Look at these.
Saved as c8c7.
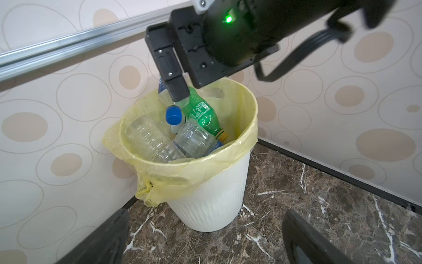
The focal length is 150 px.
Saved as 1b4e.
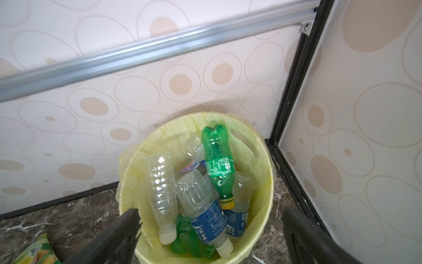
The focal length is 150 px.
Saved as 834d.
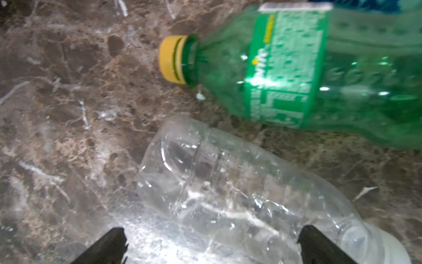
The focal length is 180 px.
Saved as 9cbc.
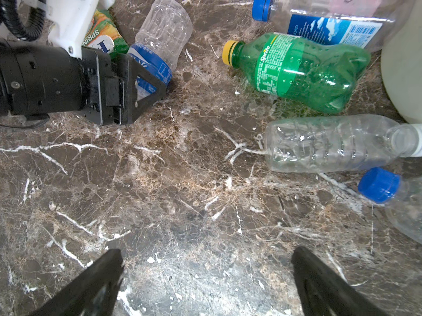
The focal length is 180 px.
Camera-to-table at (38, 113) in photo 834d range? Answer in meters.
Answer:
0.166 m
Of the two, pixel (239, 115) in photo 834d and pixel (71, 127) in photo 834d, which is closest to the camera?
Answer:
pixel (239, 115) in photo 834d
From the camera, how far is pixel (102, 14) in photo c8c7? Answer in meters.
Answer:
0.315 m
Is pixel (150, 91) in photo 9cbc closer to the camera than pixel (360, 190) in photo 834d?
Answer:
no
